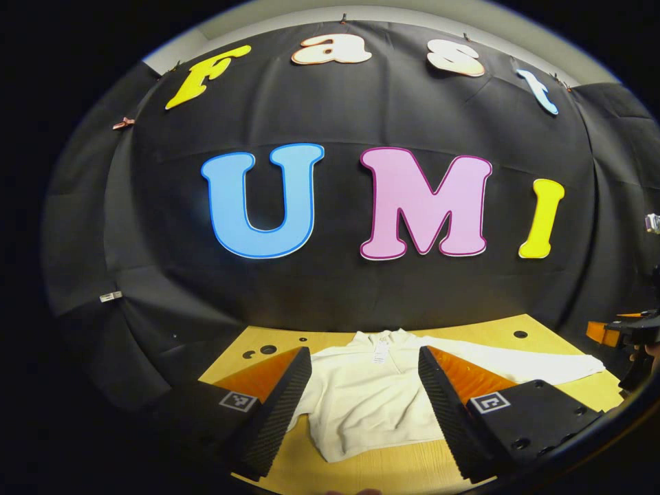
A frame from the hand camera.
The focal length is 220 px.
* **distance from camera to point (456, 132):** 42.8 cm.
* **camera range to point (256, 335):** 66.1 cm.
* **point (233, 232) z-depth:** 55.4 cm.
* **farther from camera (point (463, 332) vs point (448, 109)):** Point (463, 332).
